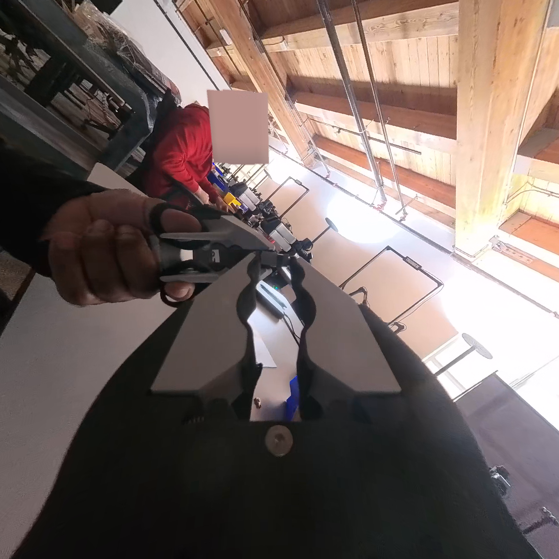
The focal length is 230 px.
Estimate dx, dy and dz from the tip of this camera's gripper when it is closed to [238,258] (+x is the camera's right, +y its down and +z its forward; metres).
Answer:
(-0.030, -0.001, 0.023)

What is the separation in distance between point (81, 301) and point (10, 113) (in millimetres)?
2164

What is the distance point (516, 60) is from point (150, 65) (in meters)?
2.344

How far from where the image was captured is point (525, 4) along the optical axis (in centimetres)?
137.0

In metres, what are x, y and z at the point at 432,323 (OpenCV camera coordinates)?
(2.330, 0.672, 3.572)

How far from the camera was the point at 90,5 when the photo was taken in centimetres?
123.8

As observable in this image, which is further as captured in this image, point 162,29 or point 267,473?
point 162,29

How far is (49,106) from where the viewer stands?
104.72 inches

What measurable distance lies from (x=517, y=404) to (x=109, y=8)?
6.432m

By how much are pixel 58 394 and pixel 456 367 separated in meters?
4.183

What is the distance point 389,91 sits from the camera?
332.5 centimetres

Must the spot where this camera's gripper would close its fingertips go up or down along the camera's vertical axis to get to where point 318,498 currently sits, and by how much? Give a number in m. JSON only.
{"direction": "down", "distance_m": 0.055}

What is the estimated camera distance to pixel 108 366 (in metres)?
0.210

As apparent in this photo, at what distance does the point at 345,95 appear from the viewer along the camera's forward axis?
4140mm

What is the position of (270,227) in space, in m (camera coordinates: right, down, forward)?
(-0.057, -0.332, 1.506)

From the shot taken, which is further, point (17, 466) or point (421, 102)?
point (421, 102)

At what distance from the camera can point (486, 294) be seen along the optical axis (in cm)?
335.9

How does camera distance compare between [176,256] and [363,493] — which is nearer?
[363,493]

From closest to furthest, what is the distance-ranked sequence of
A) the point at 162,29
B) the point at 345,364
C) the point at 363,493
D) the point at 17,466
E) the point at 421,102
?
the point at 363,493 < the point at 345,364 < the point at 17,466 < the point at 421,102 < the point at 162,29

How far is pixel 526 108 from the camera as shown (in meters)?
1.888

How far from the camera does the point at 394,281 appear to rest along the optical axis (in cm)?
405.8

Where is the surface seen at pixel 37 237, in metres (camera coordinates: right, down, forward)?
(-0.192, -0.033, 0.186)

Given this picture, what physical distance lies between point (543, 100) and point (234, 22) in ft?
16.682

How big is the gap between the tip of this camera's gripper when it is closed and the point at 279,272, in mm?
1405

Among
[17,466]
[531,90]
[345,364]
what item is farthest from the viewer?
[531,90]

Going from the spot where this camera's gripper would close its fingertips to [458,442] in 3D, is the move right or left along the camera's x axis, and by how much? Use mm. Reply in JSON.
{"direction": "right", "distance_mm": 43}

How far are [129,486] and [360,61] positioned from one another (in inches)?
185.19
